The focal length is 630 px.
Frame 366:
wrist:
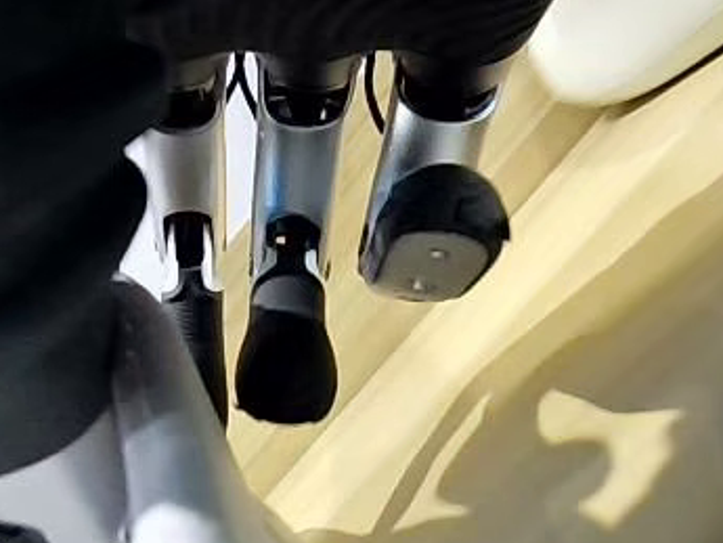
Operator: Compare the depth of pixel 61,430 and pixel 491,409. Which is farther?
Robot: pixel 491,409
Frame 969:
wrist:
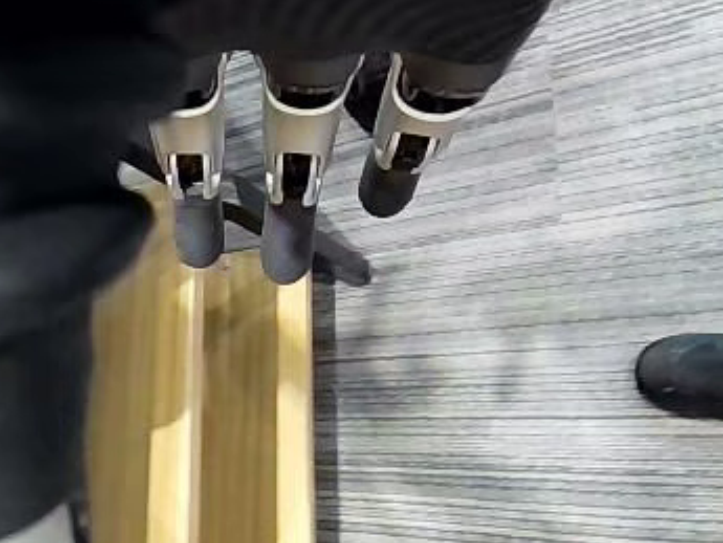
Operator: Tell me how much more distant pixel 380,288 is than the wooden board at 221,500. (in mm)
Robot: 128 millimeters
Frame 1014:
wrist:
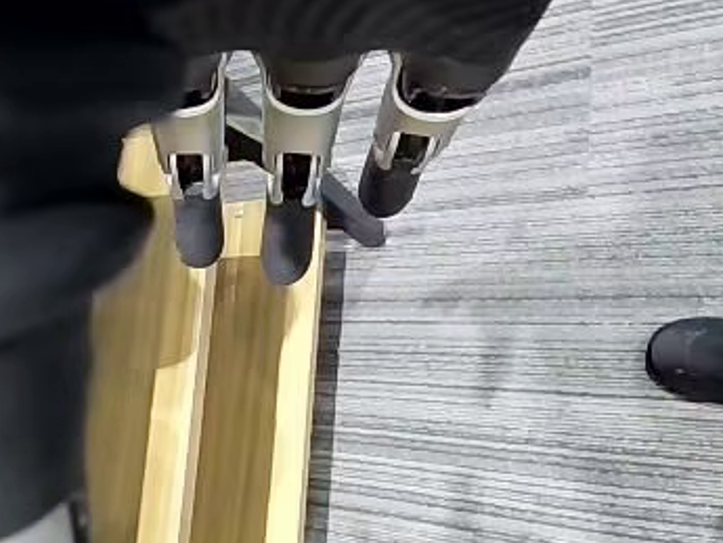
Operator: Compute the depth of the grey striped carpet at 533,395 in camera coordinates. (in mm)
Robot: 600 millimeters
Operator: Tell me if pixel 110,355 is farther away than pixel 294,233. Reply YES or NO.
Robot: YES
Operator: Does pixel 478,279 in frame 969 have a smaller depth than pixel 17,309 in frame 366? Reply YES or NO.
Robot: NO
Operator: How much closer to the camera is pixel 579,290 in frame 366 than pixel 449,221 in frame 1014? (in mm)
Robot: 526 millimeters
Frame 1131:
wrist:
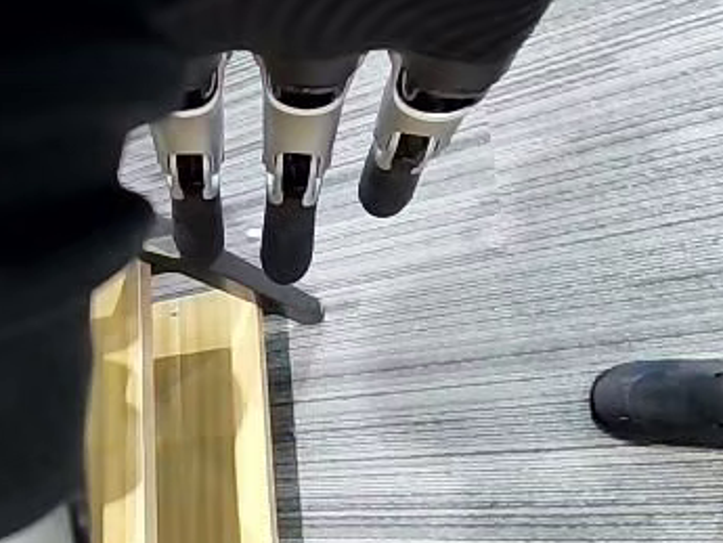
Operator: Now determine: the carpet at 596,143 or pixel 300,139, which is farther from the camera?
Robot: the carpet at 596,143
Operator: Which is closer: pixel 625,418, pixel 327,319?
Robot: pixel 625,418
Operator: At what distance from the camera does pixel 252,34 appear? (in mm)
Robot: 73 millimeters
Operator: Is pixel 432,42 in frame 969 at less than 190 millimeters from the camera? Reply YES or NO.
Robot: YES
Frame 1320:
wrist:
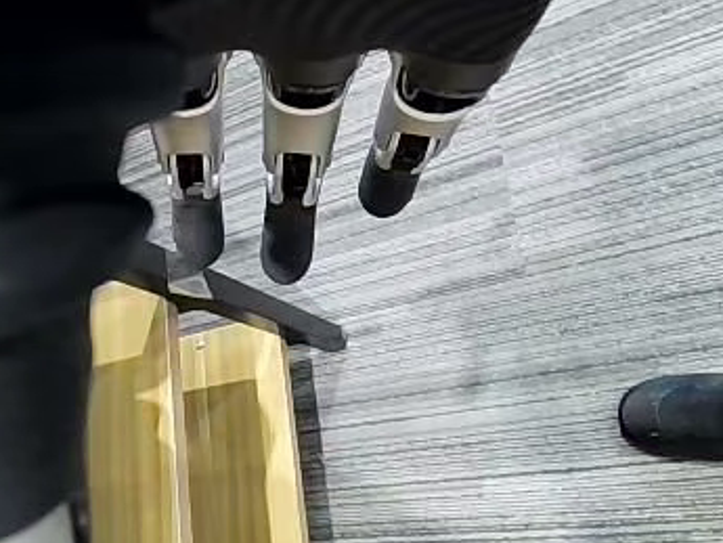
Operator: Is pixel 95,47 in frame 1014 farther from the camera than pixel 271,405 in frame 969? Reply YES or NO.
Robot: NO
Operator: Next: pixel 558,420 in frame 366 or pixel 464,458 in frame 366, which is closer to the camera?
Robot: pixel 558,420 in frame 366
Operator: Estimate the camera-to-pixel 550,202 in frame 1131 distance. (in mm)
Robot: 618 millimeters
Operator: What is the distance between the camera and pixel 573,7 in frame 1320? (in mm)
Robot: 677 millimeters
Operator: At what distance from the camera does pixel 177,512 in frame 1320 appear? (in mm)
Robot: 401 millimeters
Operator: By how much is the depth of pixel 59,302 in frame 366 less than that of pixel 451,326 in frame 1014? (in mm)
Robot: 580 millimeters
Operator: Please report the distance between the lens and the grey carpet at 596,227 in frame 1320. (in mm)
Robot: 618 millimeters
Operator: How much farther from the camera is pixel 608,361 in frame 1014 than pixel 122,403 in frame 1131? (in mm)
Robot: 187 millimeters
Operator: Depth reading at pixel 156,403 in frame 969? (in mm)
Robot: 423 millimeters
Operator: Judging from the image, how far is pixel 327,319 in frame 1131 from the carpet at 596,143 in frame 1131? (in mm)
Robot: 294 millimeters
